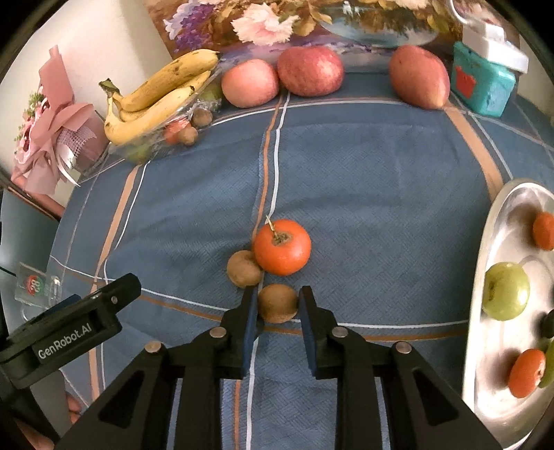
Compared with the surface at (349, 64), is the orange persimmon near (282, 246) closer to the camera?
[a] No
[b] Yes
b
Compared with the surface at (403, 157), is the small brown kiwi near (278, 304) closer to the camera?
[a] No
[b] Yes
b
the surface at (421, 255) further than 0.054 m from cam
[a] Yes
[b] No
a
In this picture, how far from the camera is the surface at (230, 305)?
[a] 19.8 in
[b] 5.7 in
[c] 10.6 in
b
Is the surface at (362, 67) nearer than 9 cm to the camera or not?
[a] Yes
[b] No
b
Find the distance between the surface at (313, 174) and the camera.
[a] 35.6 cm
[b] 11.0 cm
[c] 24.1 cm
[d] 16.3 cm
d
